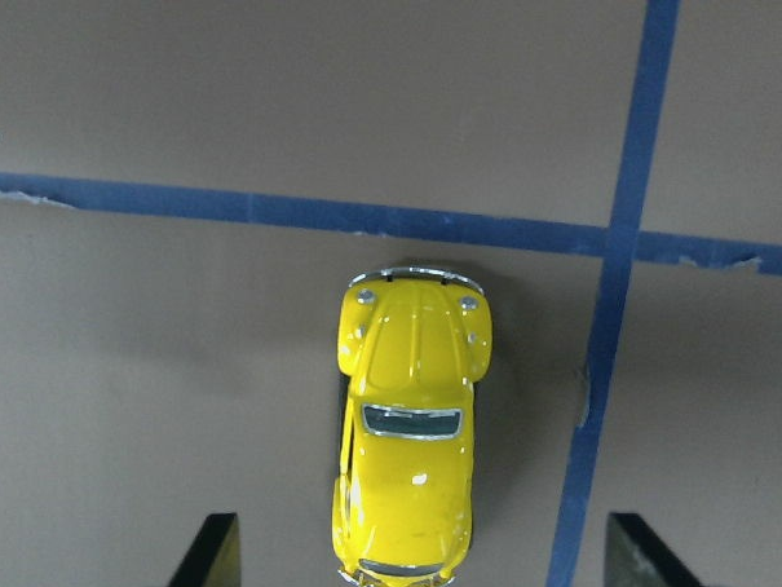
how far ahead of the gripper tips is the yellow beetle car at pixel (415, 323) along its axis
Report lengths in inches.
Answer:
0.9
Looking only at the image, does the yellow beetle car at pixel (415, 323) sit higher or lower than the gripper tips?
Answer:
higher
